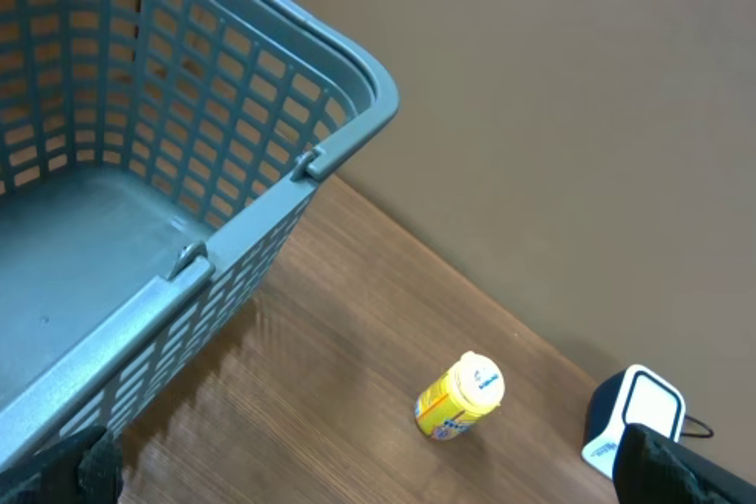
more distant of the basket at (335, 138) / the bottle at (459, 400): The bottle.
